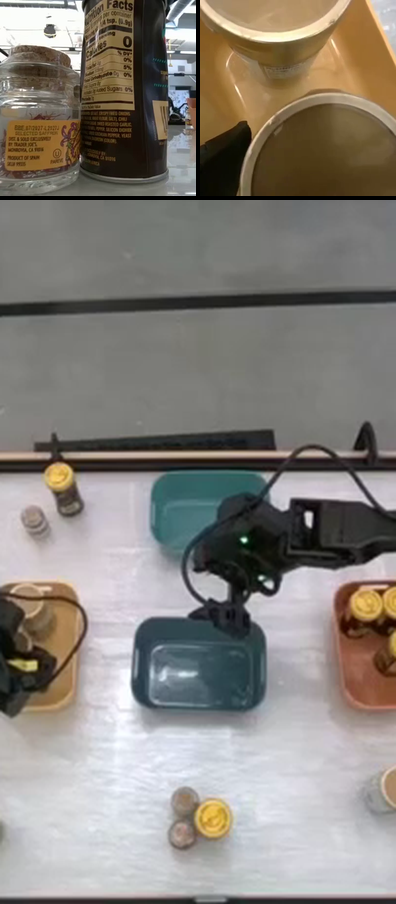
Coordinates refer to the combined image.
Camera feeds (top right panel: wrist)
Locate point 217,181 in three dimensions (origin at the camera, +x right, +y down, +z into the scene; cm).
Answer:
(-3.1, 3.3, 6.7)

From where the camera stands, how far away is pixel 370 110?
0.066 m

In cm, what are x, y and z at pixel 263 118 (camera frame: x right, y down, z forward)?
(-3.1, 1.8, 16.0)

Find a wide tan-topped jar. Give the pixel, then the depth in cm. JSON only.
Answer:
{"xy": [330, 152], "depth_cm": 6.6}

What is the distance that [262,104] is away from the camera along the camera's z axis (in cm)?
16.1

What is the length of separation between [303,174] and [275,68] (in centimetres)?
5.1

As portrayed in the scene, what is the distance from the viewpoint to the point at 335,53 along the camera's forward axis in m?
0.169

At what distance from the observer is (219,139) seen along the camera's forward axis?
7.8 centimetres

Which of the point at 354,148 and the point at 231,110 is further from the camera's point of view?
the point at 231,110

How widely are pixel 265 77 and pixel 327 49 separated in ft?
0.259

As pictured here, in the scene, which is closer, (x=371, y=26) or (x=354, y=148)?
(x=354, y=148)

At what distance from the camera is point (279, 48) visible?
0.199 ft

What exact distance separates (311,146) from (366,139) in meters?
0.021

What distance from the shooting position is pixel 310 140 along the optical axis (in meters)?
0.066

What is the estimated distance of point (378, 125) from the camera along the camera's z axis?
66 millimetres

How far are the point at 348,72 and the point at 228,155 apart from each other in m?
0.132

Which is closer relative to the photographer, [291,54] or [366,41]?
[291,54]

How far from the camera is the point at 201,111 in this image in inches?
4.31
